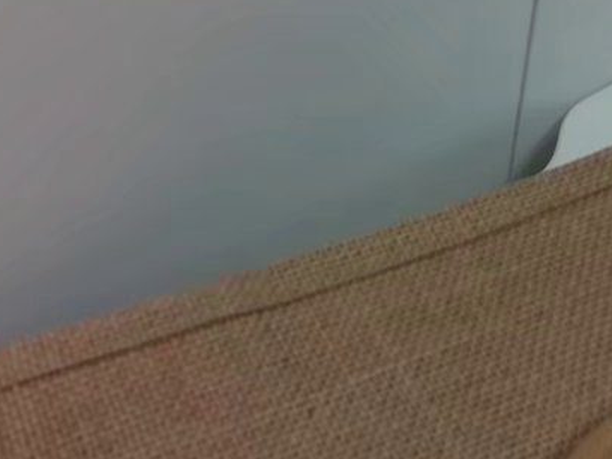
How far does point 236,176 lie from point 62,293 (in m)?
0.06

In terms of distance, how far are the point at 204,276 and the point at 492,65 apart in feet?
0.44

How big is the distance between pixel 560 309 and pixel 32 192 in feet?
0.48

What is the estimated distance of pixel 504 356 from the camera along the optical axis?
245 millimetres

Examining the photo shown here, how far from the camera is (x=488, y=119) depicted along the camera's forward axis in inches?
14.08

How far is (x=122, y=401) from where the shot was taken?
0.23 meters

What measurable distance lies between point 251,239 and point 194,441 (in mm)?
92

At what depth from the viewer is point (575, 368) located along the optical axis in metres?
0.24

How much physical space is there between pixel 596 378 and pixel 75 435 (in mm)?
135

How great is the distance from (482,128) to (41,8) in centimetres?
18.9

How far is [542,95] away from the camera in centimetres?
37.3

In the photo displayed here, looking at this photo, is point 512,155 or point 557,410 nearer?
point 557,410

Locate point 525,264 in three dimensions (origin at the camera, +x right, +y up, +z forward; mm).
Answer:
(64, -10, 264)

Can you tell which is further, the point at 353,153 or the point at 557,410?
the point at 353,153

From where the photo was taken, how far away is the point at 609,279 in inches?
10.30

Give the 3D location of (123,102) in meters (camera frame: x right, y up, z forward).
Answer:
(-0.048, 0.033, 0.247)

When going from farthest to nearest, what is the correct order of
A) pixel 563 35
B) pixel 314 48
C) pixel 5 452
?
1. pixel 563 35
2. pixel 314 48
3. pixel 5 452

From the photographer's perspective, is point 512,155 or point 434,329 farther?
point 512,155

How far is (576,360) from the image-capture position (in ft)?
0.80

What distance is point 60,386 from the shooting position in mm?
236

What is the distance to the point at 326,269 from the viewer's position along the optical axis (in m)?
0.26

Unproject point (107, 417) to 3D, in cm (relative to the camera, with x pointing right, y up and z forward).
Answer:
(-5.0, -4.7, 23.1)

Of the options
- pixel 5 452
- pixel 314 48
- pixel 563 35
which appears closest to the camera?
pixel 5 452
